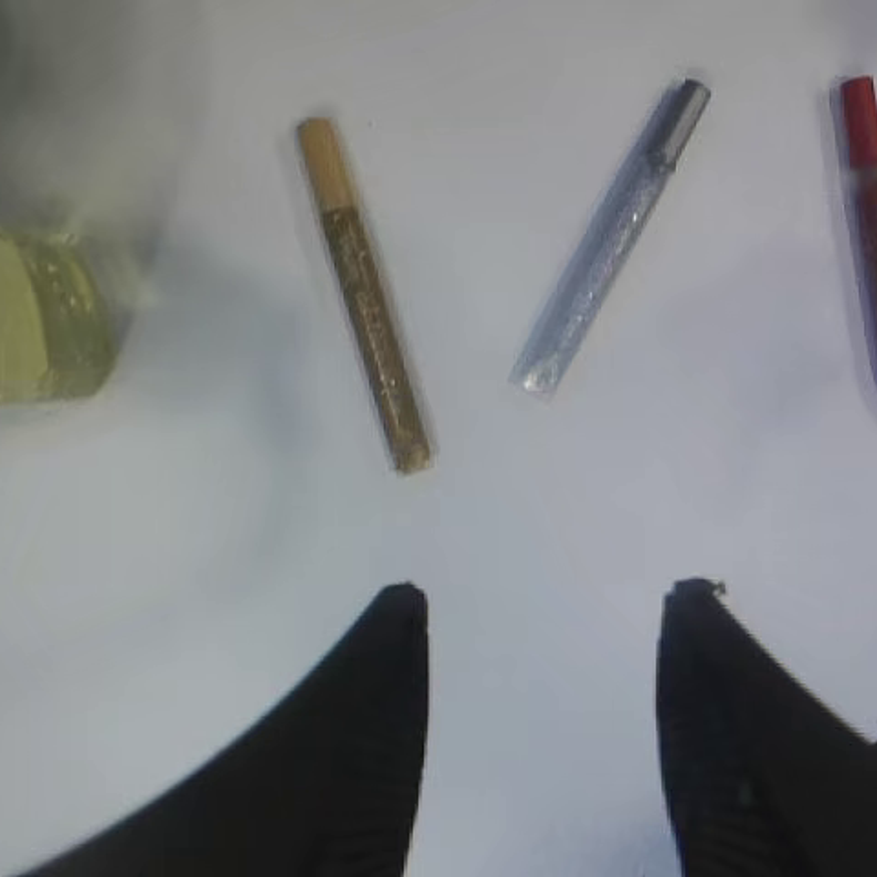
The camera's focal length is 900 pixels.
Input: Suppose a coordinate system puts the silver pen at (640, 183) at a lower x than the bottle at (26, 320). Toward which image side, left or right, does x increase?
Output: Left.
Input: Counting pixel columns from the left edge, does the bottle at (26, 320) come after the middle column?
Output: No.
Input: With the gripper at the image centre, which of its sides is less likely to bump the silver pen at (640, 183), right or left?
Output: Left.
